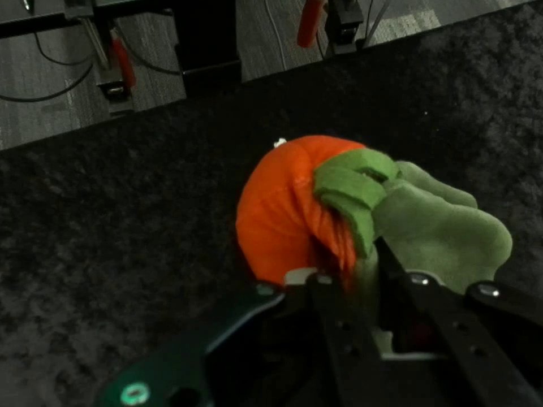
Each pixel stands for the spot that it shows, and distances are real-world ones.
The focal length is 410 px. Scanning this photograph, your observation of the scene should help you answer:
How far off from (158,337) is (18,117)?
1381 mm

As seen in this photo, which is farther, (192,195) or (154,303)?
(192,195)

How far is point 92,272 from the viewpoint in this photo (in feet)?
0.700

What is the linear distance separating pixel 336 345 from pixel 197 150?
0.172 m

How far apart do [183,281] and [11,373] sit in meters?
0.089

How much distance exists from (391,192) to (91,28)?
0.272 m

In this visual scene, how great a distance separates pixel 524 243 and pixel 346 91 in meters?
0.135

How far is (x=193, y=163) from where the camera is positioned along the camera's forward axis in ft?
0.777

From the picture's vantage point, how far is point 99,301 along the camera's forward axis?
8.22 inches

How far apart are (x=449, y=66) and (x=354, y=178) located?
0.173m

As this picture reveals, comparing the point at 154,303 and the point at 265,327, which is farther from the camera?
the point at 154,303

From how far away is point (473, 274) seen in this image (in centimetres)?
16.6

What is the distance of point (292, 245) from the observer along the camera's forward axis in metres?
0.154

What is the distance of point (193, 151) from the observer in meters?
0.239

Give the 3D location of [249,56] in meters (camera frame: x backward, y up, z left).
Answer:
(-1.419, 0.503, 0.074)

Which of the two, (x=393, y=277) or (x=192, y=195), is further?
(x=192, y=195)

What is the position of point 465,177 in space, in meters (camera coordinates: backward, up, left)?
(-0.243, 0.015, -0.114)

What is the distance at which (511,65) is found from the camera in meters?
0.275

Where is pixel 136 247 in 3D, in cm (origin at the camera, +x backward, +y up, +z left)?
(-21.9, -2.3, 7.1)

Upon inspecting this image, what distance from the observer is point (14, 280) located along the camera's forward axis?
210mm

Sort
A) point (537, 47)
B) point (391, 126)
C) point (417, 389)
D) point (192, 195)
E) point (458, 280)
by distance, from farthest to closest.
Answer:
1. point (537, 47)
2. point (391, 126)
3. point (192, 195)
4. point (458, 280)
5. point (417, 389)

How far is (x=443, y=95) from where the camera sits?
0.263 metres

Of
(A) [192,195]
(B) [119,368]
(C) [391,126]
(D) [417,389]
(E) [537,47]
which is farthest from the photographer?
(E) [537,47]
